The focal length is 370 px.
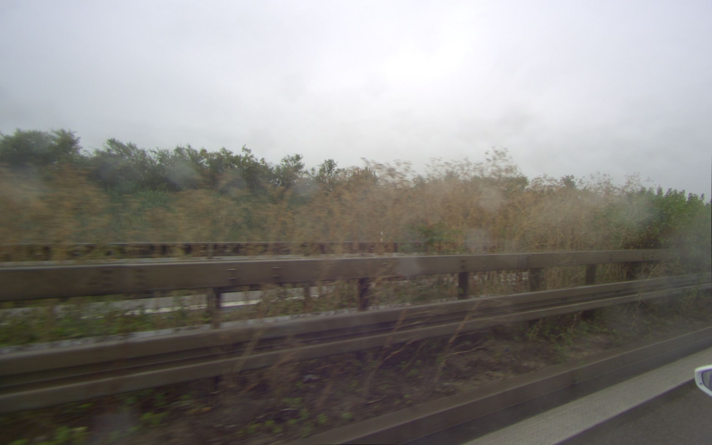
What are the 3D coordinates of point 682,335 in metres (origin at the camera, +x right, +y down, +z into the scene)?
(4.50, 1.47, 5.08)

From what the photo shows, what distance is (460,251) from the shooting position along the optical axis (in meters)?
4.16

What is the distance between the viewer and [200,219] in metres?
2.86

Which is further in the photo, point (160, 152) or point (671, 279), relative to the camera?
point (160, 152)

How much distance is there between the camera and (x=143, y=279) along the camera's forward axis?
2.40m

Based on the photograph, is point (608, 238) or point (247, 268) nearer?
point (247, 268)

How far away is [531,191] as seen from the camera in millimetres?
5139

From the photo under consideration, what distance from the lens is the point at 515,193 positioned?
5.32 metres

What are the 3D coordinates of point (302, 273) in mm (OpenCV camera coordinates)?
(-461, 373, 2963)

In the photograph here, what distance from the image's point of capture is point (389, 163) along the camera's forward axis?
153 inches

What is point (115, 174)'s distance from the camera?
24646mm

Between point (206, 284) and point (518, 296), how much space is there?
311 centimetres

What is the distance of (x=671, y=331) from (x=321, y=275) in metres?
5.12

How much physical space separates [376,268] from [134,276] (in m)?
1.81

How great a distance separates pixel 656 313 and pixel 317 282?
595 centimetres

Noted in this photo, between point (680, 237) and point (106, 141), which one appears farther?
point (106, 141)

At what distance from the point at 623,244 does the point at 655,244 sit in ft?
3.06

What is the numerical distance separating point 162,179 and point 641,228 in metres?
27.3

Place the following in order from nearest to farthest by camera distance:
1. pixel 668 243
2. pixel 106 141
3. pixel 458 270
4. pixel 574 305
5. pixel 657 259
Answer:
pixel 458 270 < pixel 574 305 < pixel 657 259 < pixel 668 243 < pixel 106 141

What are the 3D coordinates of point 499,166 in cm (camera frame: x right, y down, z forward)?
(180, -72, 468)

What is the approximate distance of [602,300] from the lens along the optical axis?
484 centimetres

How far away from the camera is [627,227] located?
593cm

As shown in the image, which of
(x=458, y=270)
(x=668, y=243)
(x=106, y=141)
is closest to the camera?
(x=458, y=270)
